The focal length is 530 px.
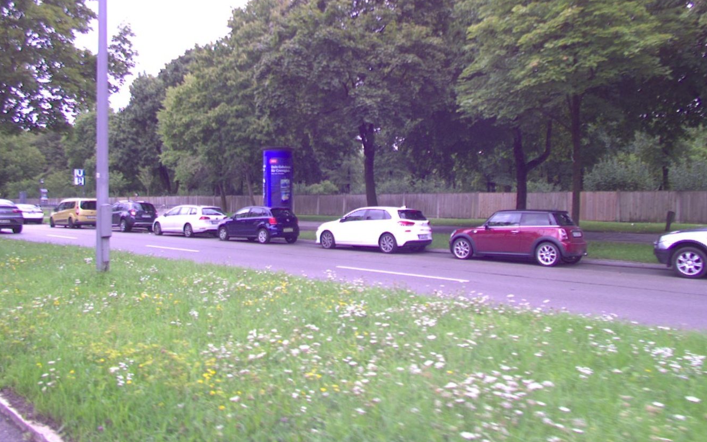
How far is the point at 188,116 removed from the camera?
3093 cm

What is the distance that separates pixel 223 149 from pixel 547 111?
18088mm

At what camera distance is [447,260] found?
15316mm

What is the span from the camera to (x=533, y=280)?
1075cm

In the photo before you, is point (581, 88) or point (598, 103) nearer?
point (581, 88)

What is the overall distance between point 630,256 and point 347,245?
8.37 meters

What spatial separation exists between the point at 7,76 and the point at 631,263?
49.0 feet

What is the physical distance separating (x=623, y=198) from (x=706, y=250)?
872 inches

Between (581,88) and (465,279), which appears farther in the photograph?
(581,88)

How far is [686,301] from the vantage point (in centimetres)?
825

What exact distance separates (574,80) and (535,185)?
21.4m

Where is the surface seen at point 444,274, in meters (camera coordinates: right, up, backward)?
(1.94, -1.10, -11.51)

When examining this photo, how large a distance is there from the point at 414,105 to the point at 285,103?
4747 millimetres

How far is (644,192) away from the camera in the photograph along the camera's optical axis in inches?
1229

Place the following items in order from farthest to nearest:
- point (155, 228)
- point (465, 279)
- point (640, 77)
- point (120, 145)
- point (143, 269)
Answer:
point (120, 145), point (155, 228), point (640, 77), point (465, 279), point (143, 269)

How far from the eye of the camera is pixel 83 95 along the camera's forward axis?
1236 cm

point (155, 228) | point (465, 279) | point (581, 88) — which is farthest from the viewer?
point (155, 228)

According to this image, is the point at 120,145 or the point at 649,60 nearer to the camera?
the point at 649,60

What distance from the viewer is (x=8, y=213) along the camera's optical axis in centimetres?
2364

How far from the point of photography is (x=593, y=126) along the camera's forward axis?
82.1 ft

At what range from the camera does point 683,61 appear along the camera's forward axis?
53.0 feet

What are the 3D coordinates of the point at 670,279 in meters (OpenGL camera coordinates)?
(6.68, -1.19, -11.36)

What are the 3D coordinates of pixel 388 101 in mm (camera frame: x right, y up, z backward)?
(1160, 3843, -17548)
